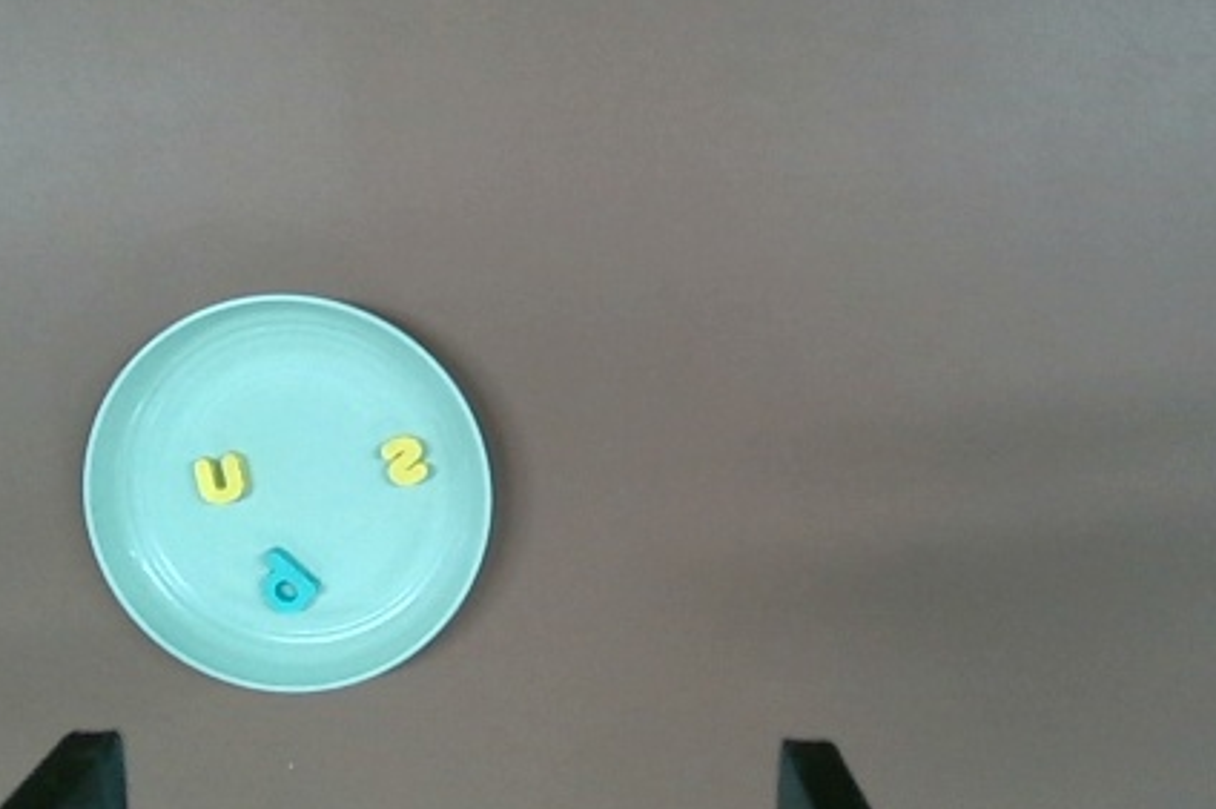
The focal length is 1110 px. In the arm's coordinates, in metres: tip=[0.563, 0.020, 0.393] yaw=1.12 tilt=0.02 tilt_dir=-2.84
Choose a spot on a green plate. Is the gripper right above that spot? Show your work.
Green plate: at (184, 557)
Where the gripper would land: (517, 400)
Offset right in the image ≈ -0.169 m
Offset up in the image ≈ -0.080 m
Image right, in the arm's axes = (cos(yaw), sin(yaw)) = (cos(1.12), sin(1.12)) = (0.436, 0.900)
Image up, in the arm's axes = (-sin(yaw), cos(yaw)) = (-0.900, 0.436)
Move = offset right × image right + offset up × image up = -0.169 × (0.436, 0.900) + (-0.080) × (-0.900, 0.436) = (-0.002, -0.187) m
Goal = tip + move = (0.563, 0.020) + (-0.002, -0.187) = (0.561, -0.167) m
Distance to move = √((-0.002)² + (-0.187)²) = 0.187 m
Lined up (within 0.02 m)? 0.187 ≥ 0.02, so no
